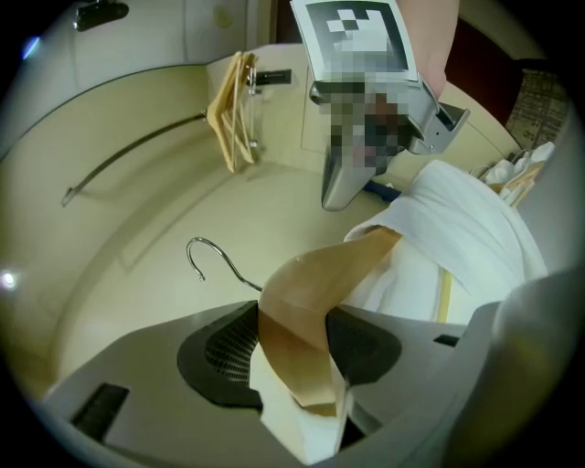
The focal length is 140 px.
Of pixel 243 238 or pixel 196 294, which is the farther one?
pixel 243 238

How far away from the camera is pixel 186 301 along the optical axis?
0.268 meters

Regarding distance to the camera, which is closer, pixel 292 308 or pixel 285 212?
pixel 292 308

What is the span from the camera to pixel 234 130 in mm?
431

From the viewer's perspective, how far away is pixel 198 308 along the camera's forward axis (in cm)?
26.3

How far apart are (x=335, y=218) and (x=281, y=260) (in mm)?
245

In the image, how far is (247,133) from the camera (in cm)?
48.3

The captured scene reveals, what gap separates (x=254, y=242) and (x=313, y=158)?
0.497 metres

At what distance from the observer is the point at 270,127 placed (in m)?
0.587

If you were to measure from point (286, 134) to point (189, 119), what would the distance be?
43.4cm

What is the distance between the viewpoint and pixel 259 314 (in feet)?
0.290

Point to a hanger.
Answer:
(314, 282)

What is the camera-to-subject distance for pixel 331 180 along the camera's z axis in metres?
0.104

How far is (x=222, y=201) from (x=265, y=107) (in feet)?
1.625

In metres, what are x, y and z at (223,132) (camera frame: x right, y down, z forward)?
(-0.273, -0.403, 0.457)

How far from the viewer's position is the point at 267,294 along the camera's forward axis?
0.300 feet

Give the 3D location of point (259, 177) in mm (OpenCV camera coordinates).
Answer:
(-147, -252, 605)

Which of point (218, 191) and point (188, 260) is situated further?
point (218, 191)
